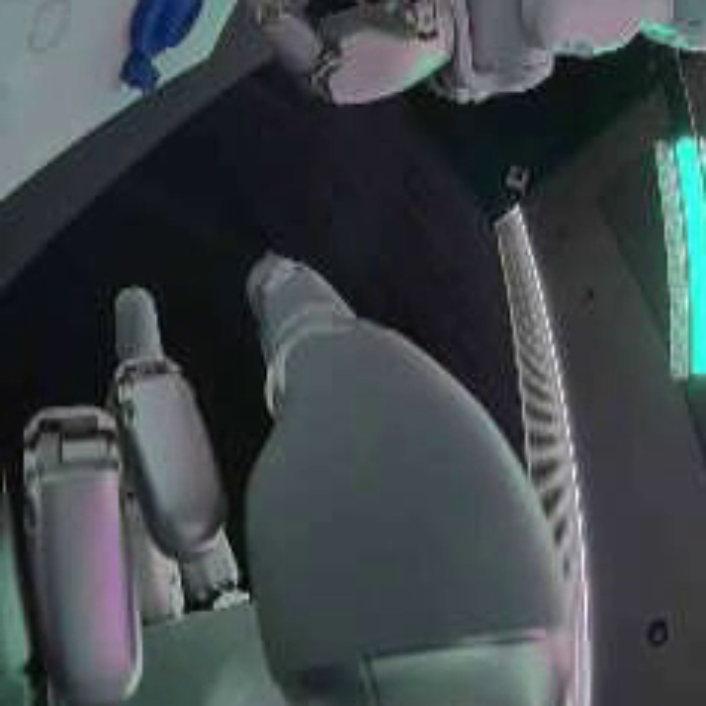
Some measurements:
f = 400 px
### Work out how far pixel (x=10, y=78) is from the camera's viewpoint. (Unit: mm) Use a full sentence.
Along the camera's viewing axis, pixel (x=10, y=78) is 112 mm out.

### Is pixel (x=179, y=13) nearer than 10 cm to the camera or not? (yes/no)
No.

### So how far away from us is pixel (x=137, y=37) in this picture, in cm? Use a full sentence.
From the lens, pixel (x=137, y=37) is about 18.4 cm away.

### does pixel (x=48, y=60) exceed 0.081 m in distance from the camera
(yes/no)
Yes.

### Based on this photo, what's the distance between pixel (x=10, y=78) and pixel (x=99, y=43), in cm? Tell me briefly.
Straight-line distance, pixel (x=10, y=78) to pixel (x=99, y=43): 6.5 cm.

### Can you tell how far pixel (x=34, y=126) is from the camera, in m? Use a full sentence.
In camera coordinates, pixel (x=34, y=126) has a depth of 0.149 m.

